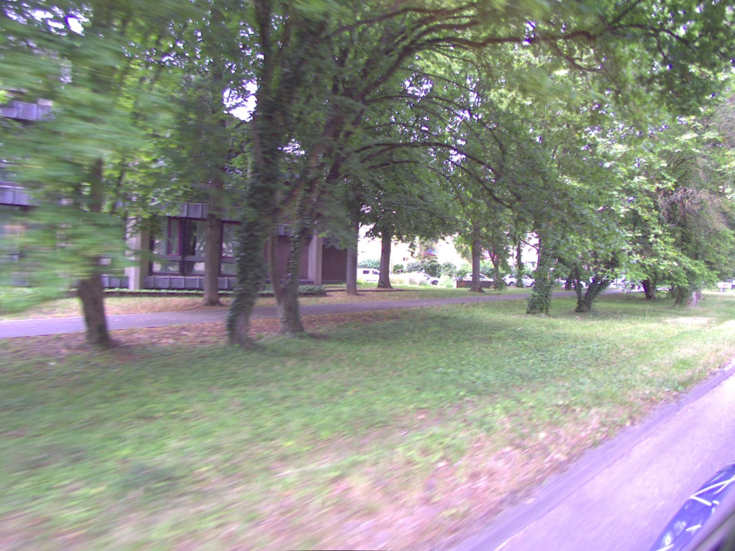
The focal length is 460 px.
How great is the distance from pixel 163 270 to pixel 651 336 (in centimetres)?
1746

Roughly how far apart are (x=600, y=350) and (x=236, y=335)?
6723mm

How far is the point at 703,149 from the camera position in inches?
624

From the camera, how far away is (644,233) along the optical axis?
619 inches

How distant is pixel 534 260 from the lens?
11.9 m

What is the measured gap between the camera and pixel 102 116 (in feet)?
8.58

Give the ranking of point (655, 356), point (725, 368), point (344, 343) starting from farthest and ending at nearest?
1. point (344, 343)
2. point (655, 356)
3. point (725, 368)

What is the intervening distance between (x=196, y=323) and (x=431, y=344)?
5689 millimetres

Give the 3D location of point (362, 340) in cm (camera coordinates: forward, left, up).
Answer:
(1001, 12, -136)

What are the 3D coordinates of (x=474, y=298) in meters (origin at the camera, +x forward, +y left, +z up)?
(22.04, -5.03, -1.03)

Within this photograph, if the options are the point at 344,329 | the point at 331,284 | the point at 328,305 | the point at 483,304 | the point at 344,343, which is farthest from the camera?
the point at 331,284

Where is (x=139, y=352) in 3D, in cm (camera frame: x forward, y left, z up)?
(790, 406, -133)

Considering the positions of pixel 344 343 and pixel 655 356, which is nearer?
pixel 655 356

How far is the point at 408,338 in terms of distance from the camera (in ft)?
32.3

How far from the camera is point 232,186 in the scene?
5.30 m

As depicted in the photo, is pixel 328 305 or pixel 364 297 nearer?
pixel 328 305

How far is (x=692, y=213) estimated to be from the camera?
613 inches

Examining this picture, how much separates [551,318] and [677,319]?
3.47 m

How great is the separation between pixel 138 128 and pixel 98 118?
0.77 ft

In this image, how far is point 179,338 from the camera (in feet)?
30.5

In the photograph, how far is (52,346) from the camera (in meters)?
7.86

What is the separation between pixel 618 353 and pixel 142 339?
29.4 feet

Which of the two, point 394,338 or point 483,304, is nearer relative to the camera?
point 394,338
